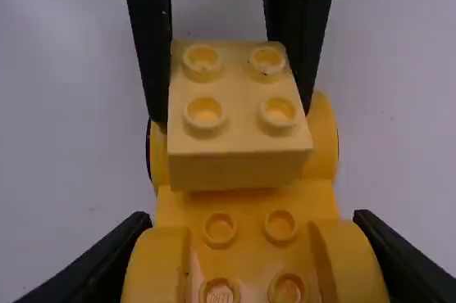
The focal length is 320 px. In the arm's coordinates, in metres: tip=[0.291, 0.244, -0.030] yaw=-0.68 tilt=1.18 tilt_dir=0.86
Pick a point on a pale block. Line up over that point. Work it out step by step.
Pale block: at (236, 109)
Going straight down, the gripper lands at: (255, 230)
Error right in the image ≈ -0.006 m
Error up in the image ≈ 0.016 m
Image right, in the arm's axes = (cos(yaw), sin(yaw)) = (cos(-0.68), sin(-0.68)) = (0.778, -0.629)
Image up, in the arm's axes = (-sin(yaw), cos(yaw)) = (0.629, 0.778)
Move = error right · image right + error up · image up = -0.006 · (0.778, -0.629) + 0.016 · (0.629, 0.778) = (0.005, 0.016) m
Target = tip + move = (0.291, 0.244) + (0.005, 0.016) = (0.296, 0.260) m
Length of the move = √(0.005² + 0.016²) = 0.017 m
Already lined up (within 0.02 m)? 0.017 < 0.02, so yes
